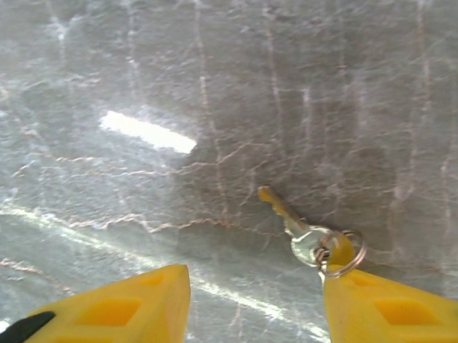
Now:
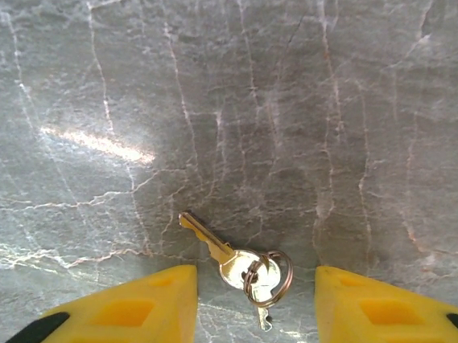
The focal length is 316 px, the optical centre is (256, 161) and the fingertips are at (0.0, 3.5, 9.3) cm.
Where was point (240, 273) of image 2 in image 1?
[311, 250]
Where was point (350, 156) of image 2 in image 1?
[435, 137]
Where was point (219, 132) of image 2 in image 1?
[305, 109]
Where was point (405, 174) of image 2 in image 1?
out of view
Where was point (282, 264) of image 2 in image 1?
[354, 244]
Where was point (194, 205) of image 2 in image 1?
[274, 179]
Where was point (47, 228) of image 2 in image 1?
[137, 194]
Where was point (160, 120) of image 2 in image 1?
[251, 95]
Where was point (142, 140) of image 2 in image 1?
[232, 114]
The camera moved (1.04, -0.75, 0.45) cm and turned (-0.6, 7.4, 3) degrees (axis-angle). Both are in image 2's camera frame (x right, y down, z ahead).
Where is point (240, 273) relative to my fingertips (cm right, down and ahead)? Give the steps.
Match in image 1: (311, 250)
Lens distortion: small
Without the rotation = (311, 250) rotated by (0.6, -7.4, -3) degrees = (274, 243)
Parallax in x = 274 - 240 = 34 px
Pixels from centre = 274 - 256 = 18 px
Depth = (focal length · move right - pixels from centre · move ahead) / parallax = (316 · 1.04 - 18 · 0.45) / 34 = (328.64 - 8.1) / 34 = 320.54 / 34 = 9.4 cm
Right of the camera = (x - centre x) · depth / focal length = (240 - 256) · 9.4 / 316 = -0.5 cm
Down from the camera = (y - centre y) · depth / focal length = (273 - 161) · 9.4 / 316 = 3.3 cm
From the fingertips = (right, down, depth) - fingertips = (-0.5, 3.3, 9.4) - (0.0, 3.5, 9.3) = (-0.5, -0.2, 0.1) cm
Between the fingers? yes
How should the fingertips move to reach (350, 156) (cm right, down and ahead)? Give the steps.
Match in image 1: (435, 137)
Lens distortion: small
Without the rotation = (435, 137) rotated by (0.6, -7.4, -3) degrees = (383, 127)
Parallax in x = 383 - 350 = 33 px
Pixels from centre = 383 - 256 = 127 px
Depth = (focal length · move right - pixels from centre · move ahead) / parallax = (316 · 1.04 - 127 · 0.45) / 33 = (328.64 - 57.15) / 33 = 271.49 / 33 = 8.2 cm
Right of the camera = (x - centre x) · depth / focal length = (350 - 256) · 8.2 / 316 = 2.4 cm
Down from the camera = (y - centre y) · depth / focal length = (156 - 161) · 8.2 / 316 = -0.1 cm
From the fingertips = (right, down, depth) - fingertips = (2.4, -0.1, 8.2) - (0.0, 3.5, 9.3) = (2.4, -3.6, -1.1) cm
Between the fingers? no
